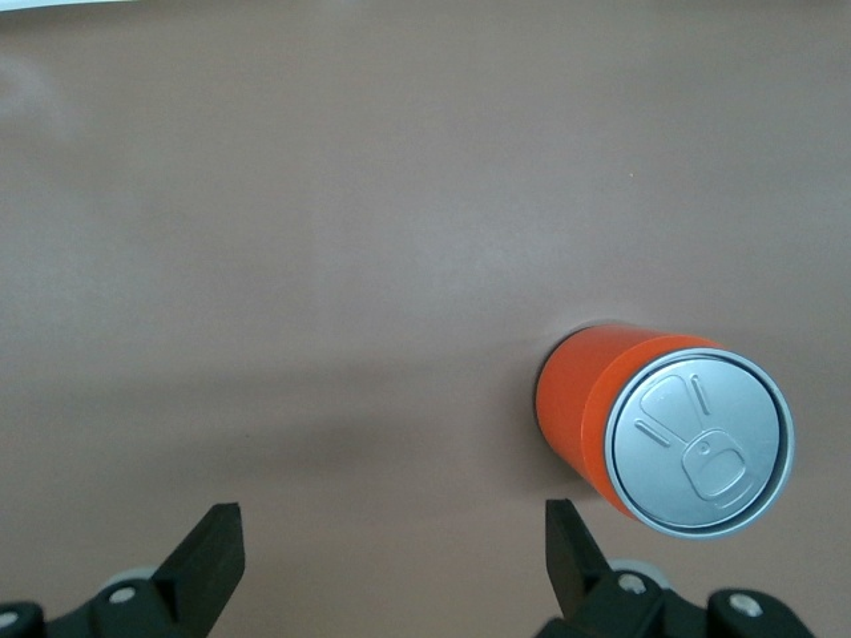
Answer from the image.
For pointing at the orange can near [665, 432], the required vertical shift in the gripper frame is down.
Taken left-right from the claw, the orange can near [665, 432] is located 211 mm right.
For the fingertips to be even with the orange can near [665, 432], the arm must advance 256 mm.
